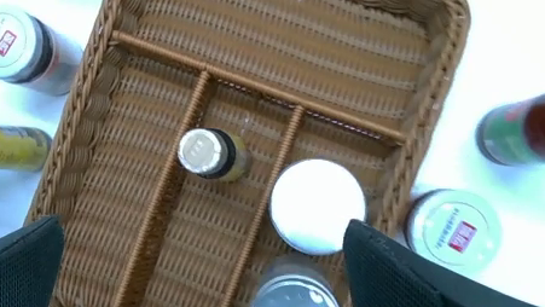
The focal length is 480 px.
Distance of the tall bottle at column 541, row 127 from the lens (centimeters)?
Answer: 31.6
Figure out whether the tall bottle at column 541, row 127 lies left or right of the hand.
Answer: right
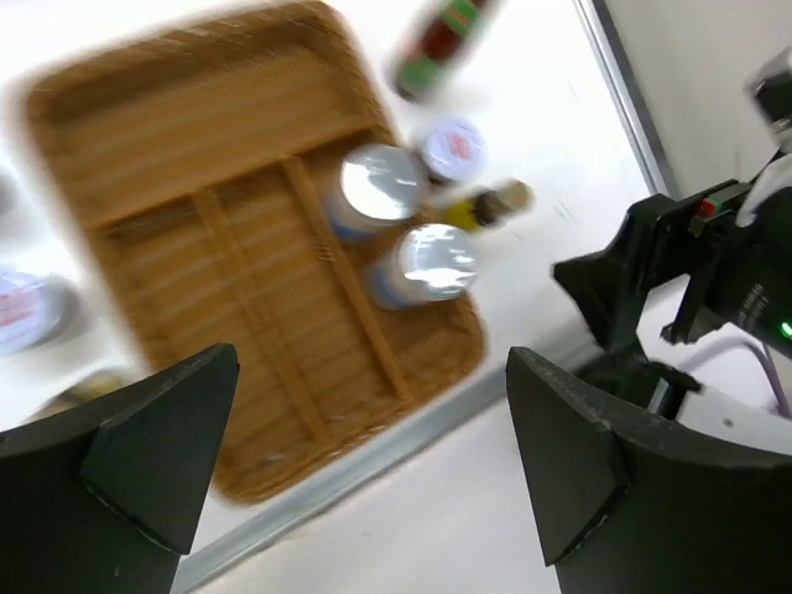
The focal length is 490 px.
Distance of the tray at column 186, row 249 from the lens (centimeters)?
Answer: 45.6
Figure out whether the tray at column 186, row 249 lies left or right of the hand.
Answer: left
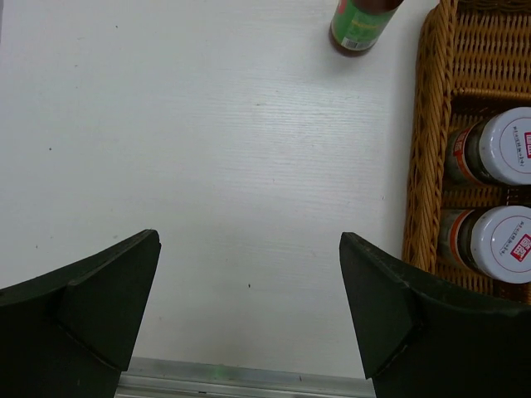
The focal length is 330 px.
Distance of the metal rail at column 232, row 377 from the lens (centimeters)?
Answer: 36.1
Figure out whether the metal rail at column 232, row 377 lies left or right of the hand.
Answer: left
